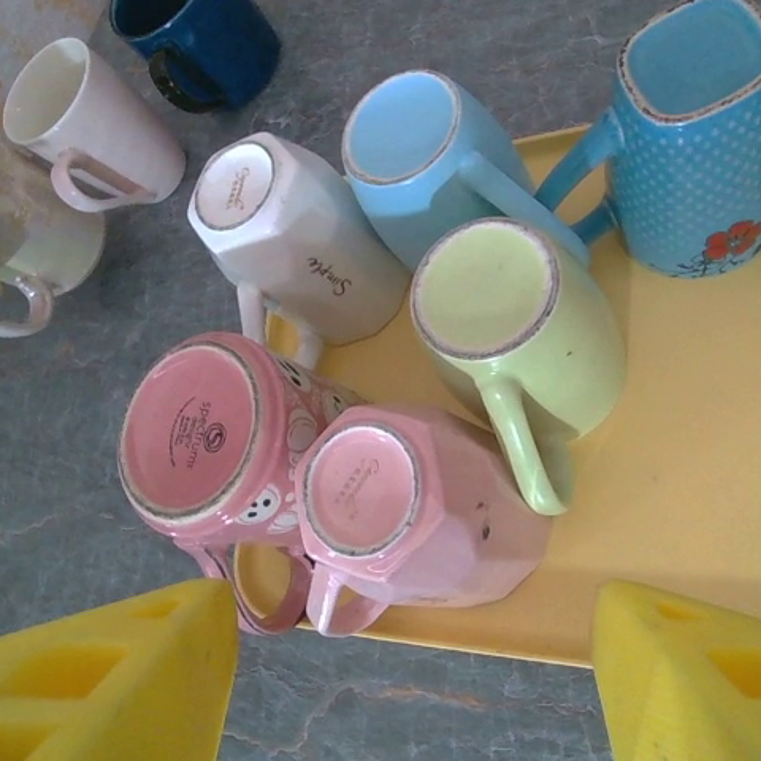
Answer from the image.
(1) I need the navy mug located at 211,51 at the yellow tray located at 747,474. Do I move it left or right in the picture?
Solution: Right.
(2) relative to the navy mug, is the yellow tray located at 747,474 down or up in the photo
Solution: Down.
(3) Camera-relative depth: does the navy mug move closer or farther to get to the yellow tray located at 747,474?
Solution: Closer.
